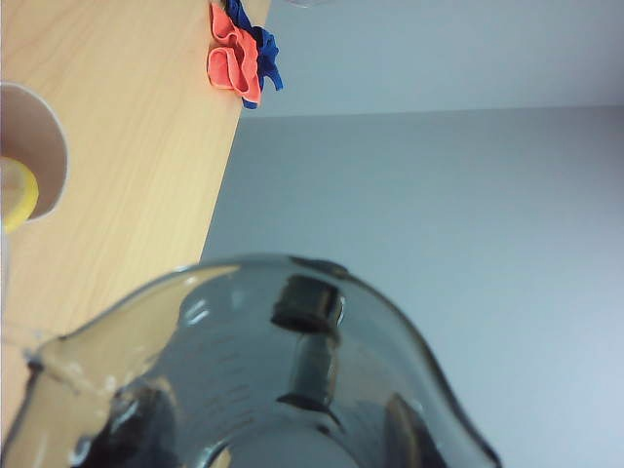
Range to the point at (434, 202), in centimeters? The camera is 187.4 cm from the point at (434, 202).
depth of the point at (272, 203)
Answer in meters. I'd say 2.060 m.
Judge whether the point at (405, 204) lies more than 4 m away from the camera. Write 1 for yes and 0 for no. 0
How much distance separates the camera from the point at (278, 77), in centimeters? About 85.0 cm.
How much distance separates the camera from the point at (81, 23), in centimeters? 41.7 cm.
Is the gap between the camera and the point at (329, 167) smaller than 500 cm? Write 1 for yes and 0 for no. 1
